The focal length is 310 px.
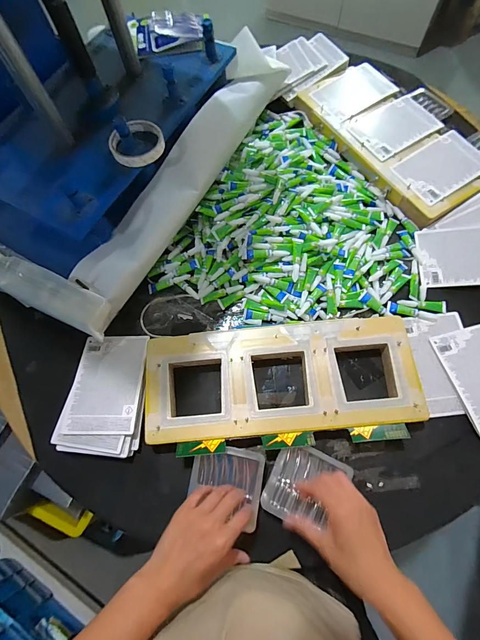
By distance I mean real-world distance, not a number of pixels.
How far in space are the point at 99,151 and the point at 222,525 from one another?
587 millimetres

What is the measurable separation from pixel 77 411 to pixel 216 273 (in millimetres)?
326

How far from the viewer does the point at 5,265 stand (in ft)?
1.721

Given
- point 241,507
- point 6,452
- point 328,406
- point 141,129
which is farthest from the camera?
point 6,452

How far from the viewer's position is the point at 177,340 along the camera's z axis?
520 millimetres

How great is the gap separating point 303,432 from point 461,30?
2.679 meters

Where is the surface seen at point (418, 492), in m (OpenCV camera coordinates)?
(0.266, 0.256, 0.467)

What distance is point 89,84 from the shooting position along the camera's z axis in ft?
1.798

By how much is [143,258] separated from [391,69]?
807 millimetres

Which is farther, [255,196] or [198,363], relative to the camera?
[255,196]

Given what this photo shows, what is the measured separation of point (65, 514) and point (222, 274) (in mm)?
599

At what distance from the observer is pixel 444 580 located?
1.077 meters

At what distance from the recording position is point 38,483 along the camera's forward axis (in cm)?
60.4

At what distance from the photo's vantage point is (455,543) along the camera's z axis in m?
1.111

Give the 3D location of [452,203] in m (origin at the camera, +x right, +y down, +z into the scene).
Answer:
(0.403, -0.221, 0.597)

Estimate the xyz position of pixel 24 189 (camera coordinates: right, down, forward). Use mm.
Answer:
(-332, -202, 485)

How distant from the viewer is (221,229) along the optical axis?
58.8 centimetres

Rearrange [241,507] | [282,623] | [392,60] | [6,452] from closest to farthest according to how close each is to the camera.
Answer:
[282,623] < [241,507] < [6,452] < [392,60]

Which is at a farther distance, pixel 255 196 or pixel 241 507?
pixel 255 196

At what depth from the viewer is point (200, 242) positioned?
61.3 cm

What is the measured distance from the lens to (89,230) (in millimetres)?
497

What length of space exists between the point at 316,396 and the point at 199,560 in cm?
26.1

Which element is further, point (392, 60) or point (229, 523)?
point (392, 60)
